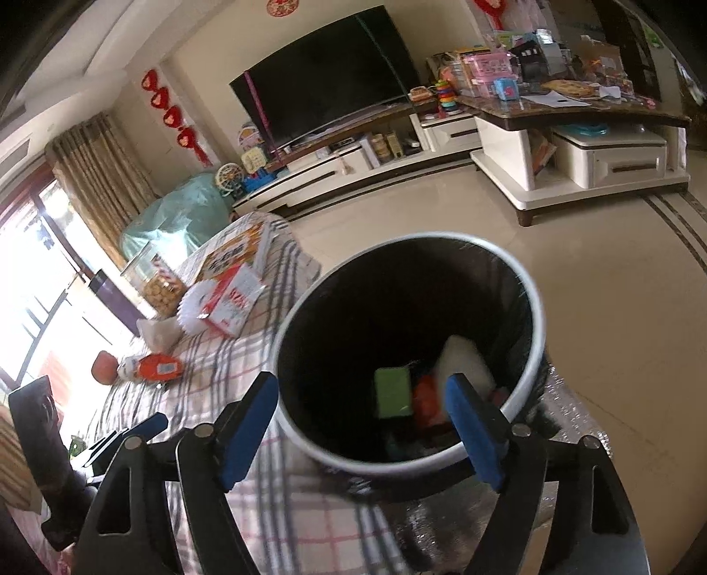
- Robot gripper fingers open to 8 centimetres: is the green packet too wide to fit between them?
1) No 2) Yes
- 1) No
- what move in the camera's directions, left/right, up/down and forward/back, gets the green packet near (392, 392) to where the waste bin near (411, 350) is?
1) right: 2.7 centimetres, down: 3.2 centimetres, forward: 5.0 centimetres 2) left: 2.7 centimetres, down: 3.2 centimetres, forward: 5.0 centimetres 3) left: 2.7 centimetres, up: 3.2 centimetres, forward: 5.0 centimetres 4) right: 2.7 centimetres, up: 3.2 centimetres, forward: 5.0 centimetres
- 4) right: 2.7 centimetres, up: 3.2 centimetres, forward: 5.0 centimetres
